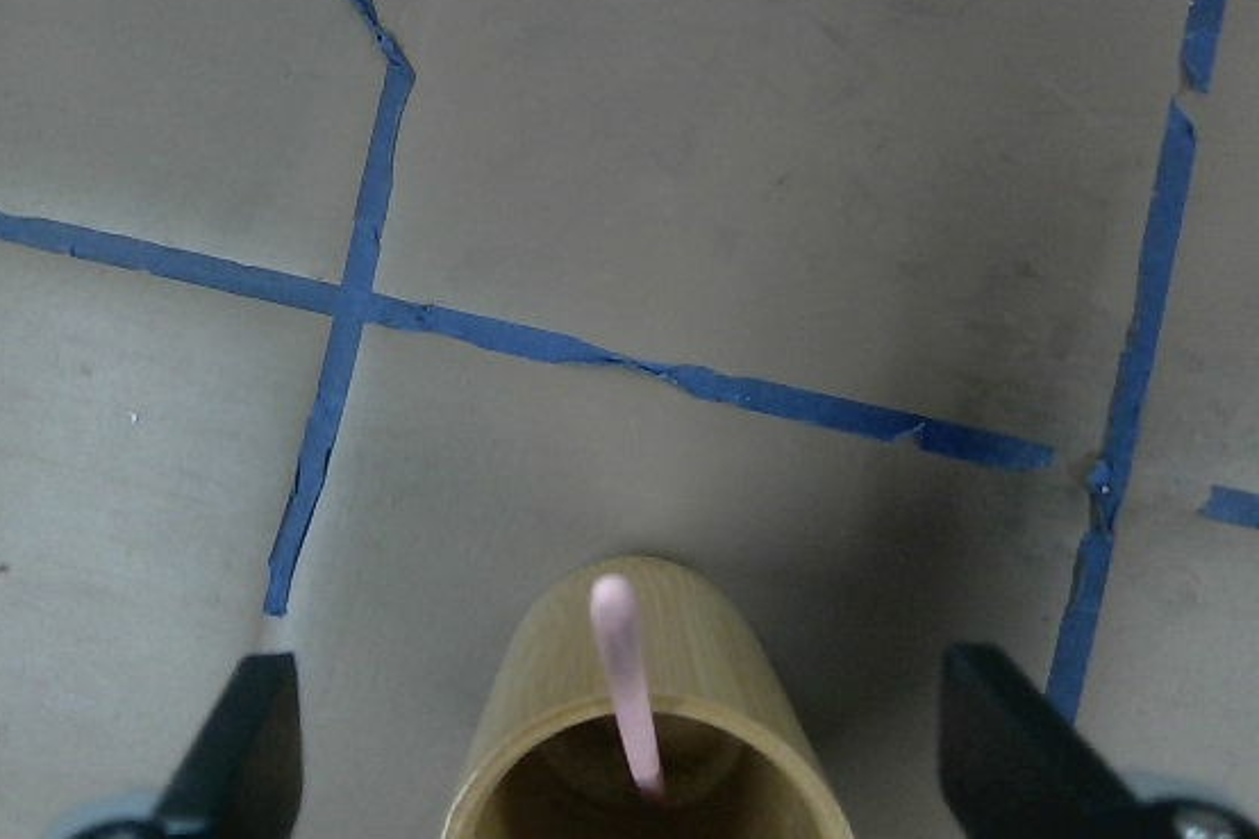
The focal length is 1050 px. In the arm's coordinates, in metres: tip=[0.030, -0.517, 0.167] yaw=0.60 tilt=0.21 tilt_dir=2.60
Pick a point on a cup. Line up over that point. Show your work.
Cup: at (544, 776)
Spot straight below the gripper: (627, 535)
Gap right in the image ≈ -0.025 m
Gap up in the image ≈ -0.067 m
Image right, in the arm's axes = (cos(yaw), sin(yaw)) = (cos(0.60), sin(0.60)) = (0.825, 0.565)
Image up, in the arm's axes = (-sin(yaw), cos(yaw)) = (-0.565, 0.825)
Move = gap right · image right + gap up · image up = -0.025 · (0.825, 0.565) + (-0.067) · (-0.565, 0.825) = (0.017, -0.069) m
Target = tip + move = (0.030, -0.517) + (0.017, -0.069) = (0.047, -0.586) m
Distance to move = √(0.017² + (-0.069)²) = 0.071 m
Lined up before moving (within 0.02 m)? 0.071 ≥ 0.02, so no
